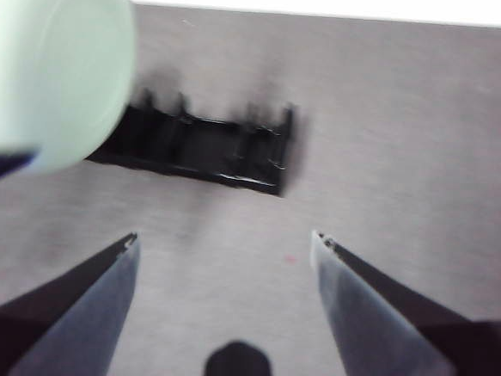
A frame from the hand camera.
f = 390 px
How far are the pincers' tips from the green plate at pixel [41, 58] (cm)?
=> 22 centimeters
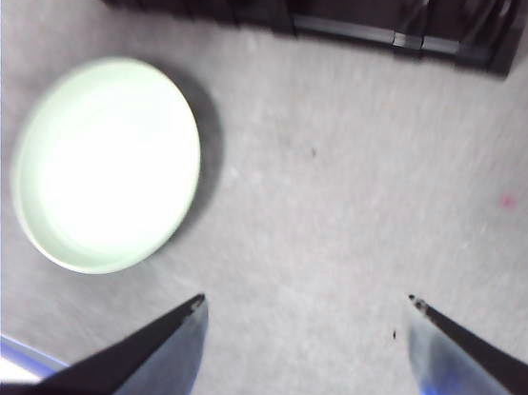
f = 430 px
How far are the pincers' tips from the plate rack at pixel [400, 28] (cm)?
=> 29 centimeters
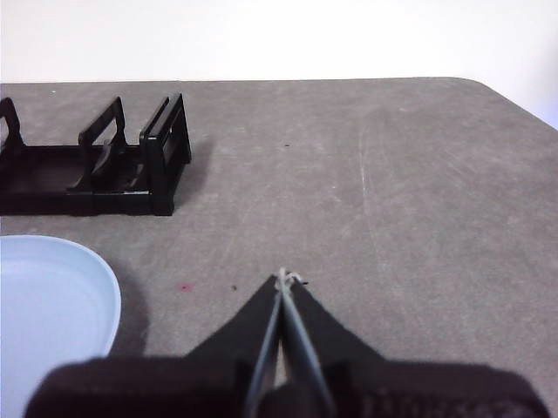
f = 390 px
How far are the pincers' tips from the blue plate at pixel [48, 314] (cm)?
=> 21 centimeters
